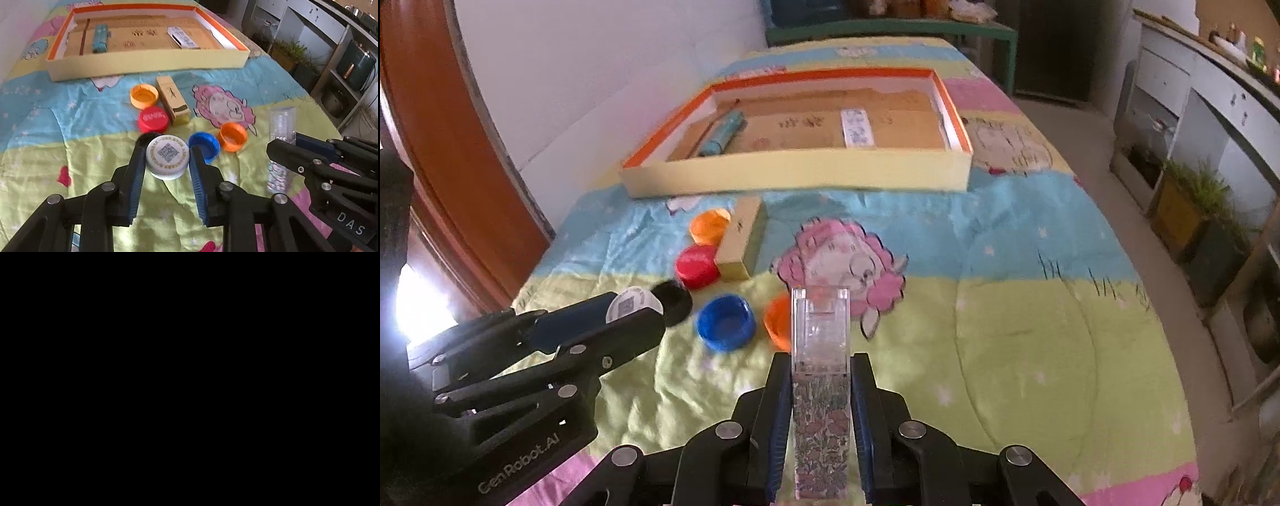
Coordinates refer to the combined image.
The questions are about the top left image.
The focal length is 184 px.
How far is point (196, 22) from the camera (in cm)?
39.7
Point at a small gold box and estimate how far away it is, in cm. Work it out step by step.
Position in the image: (173, 100)
Opposite edges: (163, 104), (181, 95)
Apparent span = sqrt((181 - 163)^2 + (104 - 95)^2) = 20 px
Real span ≈ 2.2 cm
Distance from the camera = focal length * real span / apparent span = 184 * 2.2 / 20 = 20.2 cm
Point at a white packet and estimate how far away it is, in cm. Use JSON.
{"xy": [182, 38], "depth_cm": 30.1}
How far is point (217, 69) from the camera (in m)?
0.27
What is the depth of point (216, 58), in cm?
26.0
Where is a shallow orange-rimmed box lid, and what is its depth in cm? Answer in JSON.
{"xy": [146, 68], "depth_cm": 23.8}
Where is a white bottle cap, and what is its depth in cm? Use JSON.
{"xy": [168, 156], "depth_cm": 11.7}
